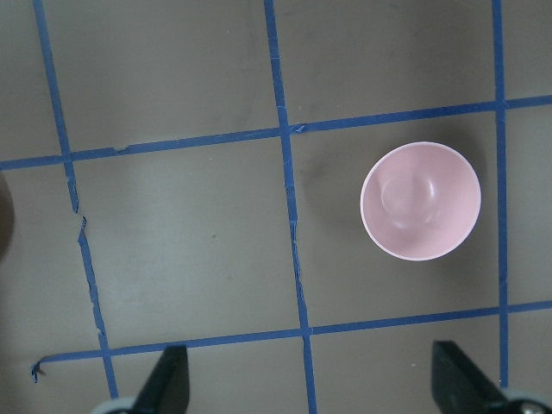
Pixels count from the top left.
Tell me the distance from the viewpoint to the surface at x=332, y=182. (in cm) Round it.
45 centimeters
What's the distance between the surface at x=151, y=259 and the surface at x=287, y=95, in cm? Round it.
24 centimeters
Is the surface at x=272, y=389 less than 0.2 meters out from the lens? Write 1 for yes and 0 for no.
0
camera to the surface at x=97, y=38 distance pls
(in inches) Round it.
17 inches
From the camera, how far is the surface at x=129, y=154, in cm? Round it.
44 centimeters
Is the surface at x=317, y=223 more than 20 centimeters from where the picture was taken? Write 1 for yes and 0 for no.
1
